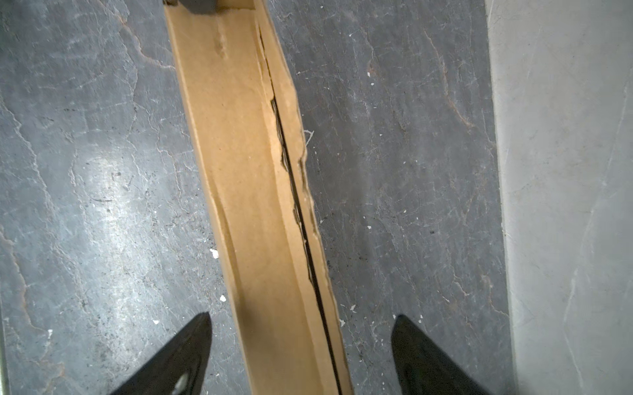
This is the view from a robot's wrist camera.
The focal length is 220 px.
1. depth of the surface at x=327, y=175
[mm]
313
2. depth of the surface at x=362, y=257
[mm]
328
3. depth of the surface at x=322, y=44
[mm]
315
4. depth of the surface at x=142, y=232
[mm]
245
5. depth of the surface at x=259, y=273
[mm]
120
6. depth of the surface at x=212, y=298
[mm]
266
